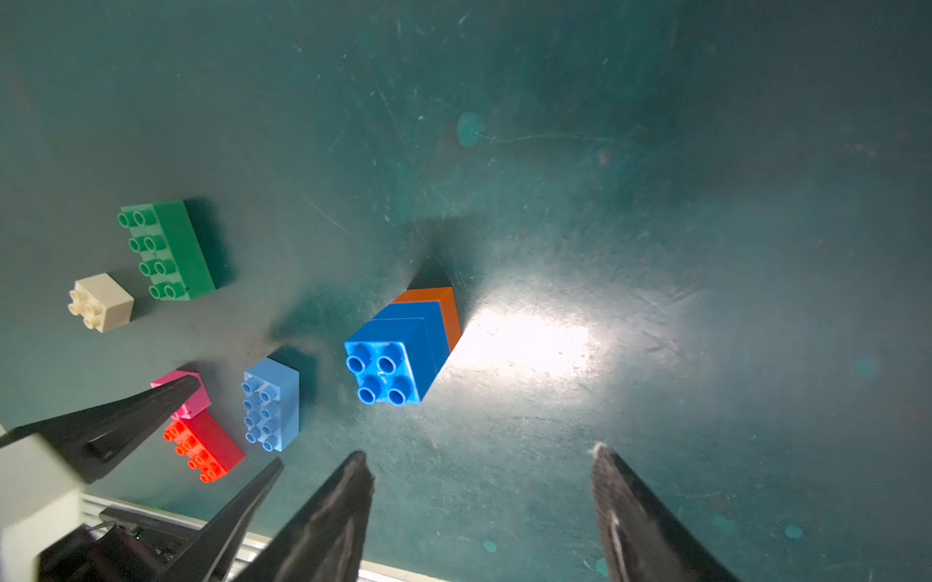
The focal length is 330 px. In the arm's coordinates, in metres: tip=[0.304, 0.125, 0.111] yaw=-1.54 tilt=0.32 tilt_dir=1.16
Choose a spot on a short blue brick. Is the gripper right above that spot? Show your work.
Short blue brick: at (270, 380)
Where the gripper would land: (526, 321)
Gap right in the image ≈ -0.187 m
Gap up in the image ≈ -0.064 m
Image right, in the arm's axes = (cos(yaw), sin(yaw)) = (cos(-1.54), sin(-1.54)) = (0.031, -1.000)
Image up, in the arm's axes = (-sin(yaw), cos(yaw)) = (1.000, 0.031)
Move = gap right × image right + gap up × image up = -0.187 × (0.031, -1.000) + (-0.064) × (1.000, 0.031) = (-0.070, 0.185) m
New position = tip + move = (0.304, 0.125) + (-0.070, 0.185) = (0.234, 0.310) m
Length of the move = √((-0.070)² + 0.185²) = 0.198 m
Lined up (within 0.02 m)? 0.198 ≥ 0.02, so no
